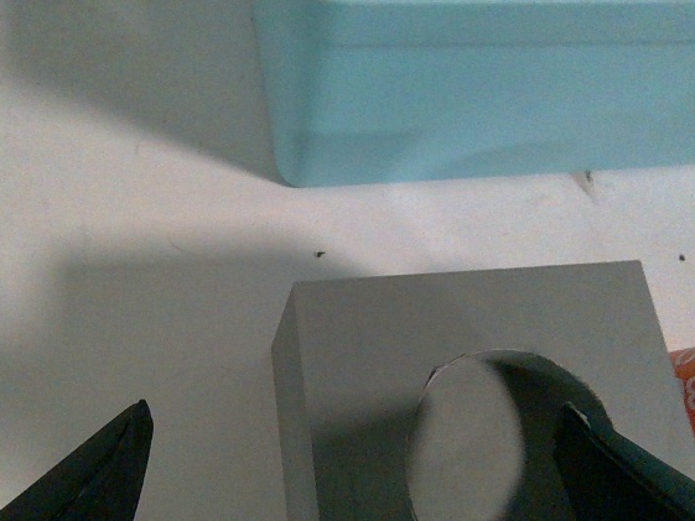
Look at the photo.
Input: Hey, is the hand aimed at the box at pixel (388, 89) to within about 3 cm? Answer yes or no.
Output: No.
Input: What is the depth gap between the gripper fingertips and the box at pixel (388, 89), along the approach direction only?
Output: 7.4 cm.
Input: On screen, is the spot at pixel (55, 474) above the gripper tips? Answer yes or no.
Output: No.
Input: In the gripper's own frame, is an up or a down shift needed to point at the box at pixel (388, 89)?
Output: Up.
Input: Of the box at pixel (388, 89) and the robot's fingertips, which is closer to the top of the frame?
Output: The box at pixel (388, 89).
